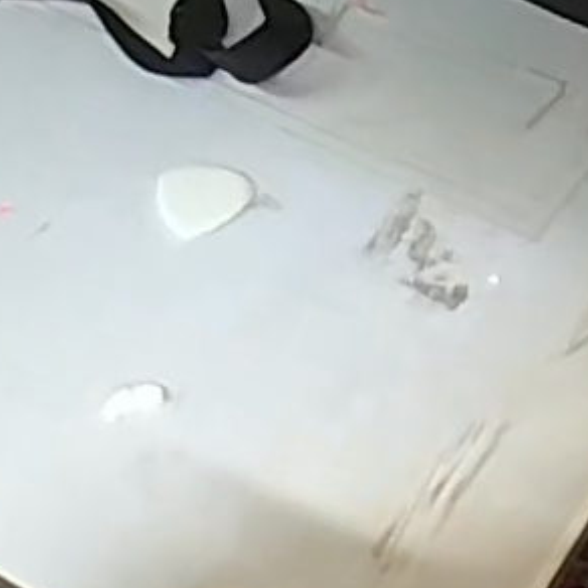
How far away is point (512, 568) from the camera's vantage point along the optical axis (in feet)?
1.40

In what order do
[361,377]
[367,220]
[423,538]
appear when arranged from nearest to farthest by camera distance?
[423,538]
[361,377]
[367,220]

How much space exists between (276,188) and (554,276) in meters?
0.13

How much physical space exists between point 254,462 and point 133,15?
0.921 feet

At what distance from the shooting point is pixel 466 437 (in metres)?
0.46

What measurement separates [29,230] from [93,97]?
8.8 cm

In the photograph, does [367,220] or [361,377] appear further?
[367,220]

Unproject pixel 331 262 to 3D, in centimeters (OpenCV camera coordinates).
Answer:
(1.6, -1.3, 52.8)

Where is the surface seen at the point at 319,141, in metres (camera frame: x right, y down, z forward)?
(0.012, -0.070, 0.576)

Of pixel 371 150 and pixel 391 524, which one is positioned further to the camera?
pixel 371 150

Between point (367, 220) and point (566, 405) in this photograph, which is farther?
point (367, 220)

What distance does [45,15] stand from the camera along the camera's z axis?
0.65 m

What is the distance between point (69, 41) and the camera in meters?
0.63

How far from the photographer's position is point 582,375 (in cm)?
47.4

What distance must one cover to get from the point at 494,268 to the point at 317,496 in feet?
0.42

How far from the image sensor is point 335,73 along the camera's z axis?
23.93 inches

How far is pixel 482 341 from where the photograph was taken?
1.601 feet

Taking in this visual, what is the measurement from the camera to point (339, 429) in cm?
46.8

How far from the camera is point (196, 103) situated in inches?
23.16

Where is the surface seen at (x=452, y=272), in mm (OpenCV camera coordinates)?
(65, -9, 515)

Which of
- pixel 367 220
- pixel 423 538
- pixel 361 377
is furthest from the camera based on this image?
pixel 367 220

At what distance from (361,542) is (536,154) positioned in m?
0.21

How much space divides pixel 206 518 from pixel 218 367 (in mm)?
65
